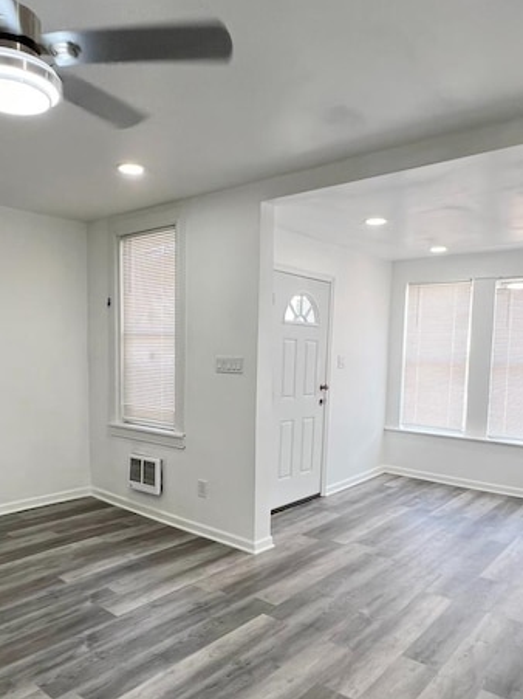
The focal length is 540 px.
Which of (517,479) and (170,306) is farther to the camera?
(517,479)

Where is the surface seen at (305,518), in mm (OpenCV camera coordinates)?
(383, 1562, 4820)

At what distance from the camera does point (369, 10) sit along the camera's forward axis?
205cm

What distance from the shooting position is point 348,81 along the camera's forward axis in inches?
100.0

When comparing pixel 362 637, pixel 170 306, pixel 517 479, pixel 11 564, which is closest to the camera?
pixel 362 637

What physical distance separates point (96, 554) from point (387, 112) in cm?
332

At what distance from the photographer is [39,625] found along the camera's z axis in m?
2.69

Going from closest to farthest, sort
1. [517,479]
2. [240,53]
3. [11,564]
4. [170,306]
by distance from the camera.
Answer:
[240,53] < [11,564] < [170,306] < [517,479]

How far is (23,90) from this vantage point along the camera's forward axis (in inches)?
64.4

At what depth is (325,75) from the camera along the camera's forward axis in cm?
248

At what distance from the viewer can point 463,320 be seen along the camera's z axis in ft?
20.6

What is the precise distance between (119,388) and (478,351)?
3867mm

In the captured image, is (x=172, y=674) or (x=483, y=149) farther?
(x=483, y=149)

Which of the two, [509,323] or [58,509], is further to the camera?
[509,323]

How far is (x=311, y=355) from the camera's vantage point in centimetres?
544

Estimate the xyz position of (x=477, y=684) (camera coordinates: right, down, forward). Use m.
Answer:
(0.99, 1.56, 2.44)

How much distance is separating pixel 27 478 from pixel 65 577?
68.3 inches

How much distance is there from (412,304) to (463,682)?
478 centimetres

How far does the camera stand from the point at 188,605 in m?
3.00

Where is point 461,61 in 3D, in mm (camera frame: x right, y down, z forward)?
(787, -1134, 2412)

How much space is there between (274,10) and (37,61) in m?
0.87

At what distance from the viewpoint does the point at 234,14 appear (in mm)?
2045

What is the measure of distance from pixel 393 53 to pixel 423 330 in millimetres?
4596
